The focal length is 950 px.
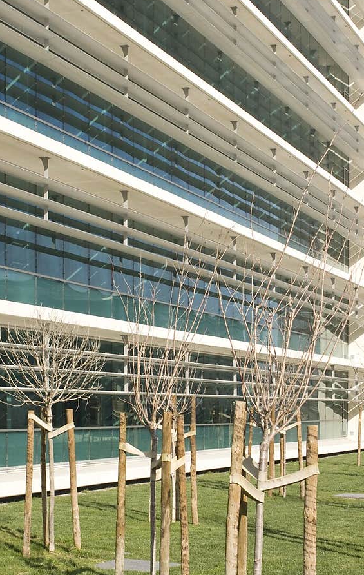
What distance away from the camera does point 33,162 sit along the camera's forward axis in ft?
89.9

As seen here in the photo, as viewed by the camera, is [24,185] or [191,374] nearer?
[24,185]

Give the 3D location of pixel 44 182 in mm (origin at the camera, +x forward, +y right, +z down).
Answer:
(26355, -3821, -2899)

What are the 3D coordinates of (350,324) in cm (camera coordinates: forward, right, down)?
(5332, 946, 208)

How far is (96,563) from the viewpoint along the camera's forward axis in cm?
1336

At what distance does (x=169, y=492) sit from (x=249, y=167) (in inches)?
1195

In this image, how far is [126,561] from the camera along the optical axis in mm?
13637

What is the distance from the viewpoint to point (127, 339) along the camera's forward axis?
29007 mm

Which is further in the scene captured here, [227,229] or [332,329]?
[332,329]

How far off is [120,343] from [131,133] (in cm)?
708

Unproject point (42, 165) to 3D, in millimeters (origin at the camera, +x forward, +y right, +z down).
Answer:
(27104, -3965, -3457)

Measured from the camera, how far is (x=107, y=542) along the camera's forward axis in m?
15.4

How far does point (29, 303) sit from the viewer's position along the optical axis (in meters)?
24.8

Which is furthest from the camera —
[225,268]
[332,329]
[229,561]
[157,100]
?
[332,329]

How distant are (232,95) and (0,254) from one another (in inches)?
682

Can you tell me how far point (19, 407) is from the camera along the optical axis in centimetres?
2536

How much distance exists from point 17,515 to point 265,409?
1203cm

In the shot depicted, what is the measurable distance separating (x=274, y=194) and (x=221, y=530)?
26.9 meters

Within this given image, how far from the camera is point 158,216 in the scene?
34079mm

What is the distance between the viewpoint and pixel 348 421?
5363 centimetres

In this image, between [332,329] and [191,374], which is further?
[332,329]

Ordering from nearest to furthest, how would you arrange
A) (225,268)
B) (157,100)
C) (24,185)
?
1. (24,185)
2. (157,100)
3. (225,268)

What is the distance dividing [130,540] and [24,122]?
13.8 m
